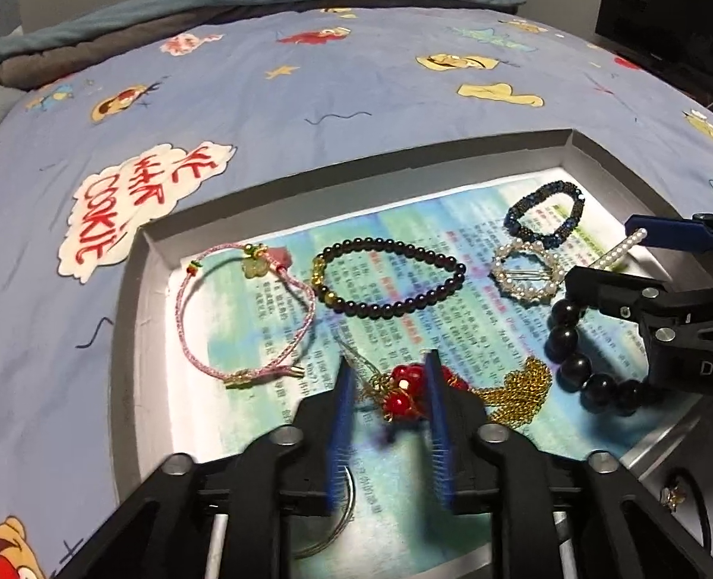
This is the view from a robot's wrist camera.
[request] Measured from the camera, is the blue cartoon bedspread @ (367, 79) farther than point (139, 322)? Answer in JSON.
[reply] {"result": true}
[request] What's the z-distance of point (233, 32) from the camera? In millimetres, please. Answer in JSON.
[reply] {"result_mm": 616}
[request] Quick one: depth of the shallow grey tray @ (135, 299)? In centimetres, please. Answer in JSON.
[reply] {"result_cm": 15.3}
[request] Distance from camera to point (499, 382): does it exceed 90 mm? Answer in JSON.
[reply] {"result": true}
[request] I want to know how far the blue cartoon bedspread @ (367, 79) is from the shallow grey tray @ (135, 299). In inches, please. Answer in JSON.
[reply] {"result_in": 13.5}
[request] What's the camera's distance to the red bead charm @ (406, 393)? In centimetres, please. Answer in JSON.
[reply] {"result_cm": 13.1}
